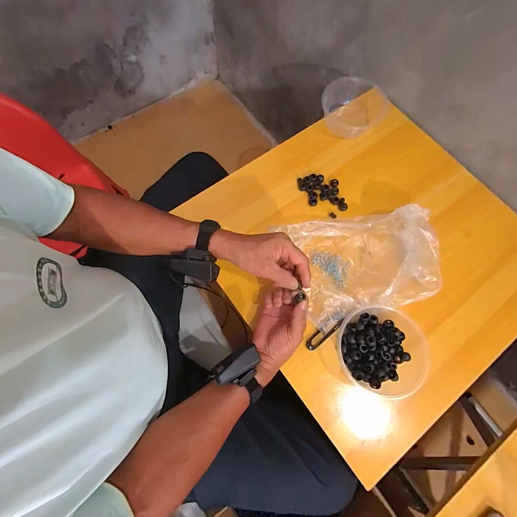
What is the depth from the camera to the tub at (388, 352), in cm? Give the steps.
Edge pixels: (336, 348), (428, 348)
Actual size parallel to the image plane ≈ 15.9 cm
Size in the image = 428 - 336 = 92 px
Focal length ≈ 270 px
Distance = focal length · actual size / size in the image = 270 · 15.9 / 92 = 46.7 cm
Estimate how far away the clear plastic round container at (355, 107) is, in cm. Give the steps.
Edge pixels: (322, 107), (389, 107)
Actual size parallel to the image plane ≈ 15.7 cm
Size in the image = 389 - 322 = 67 px
Distance = focal length · actual size / size in the image = 270 · 15.7 / 67 = 63.3 cm
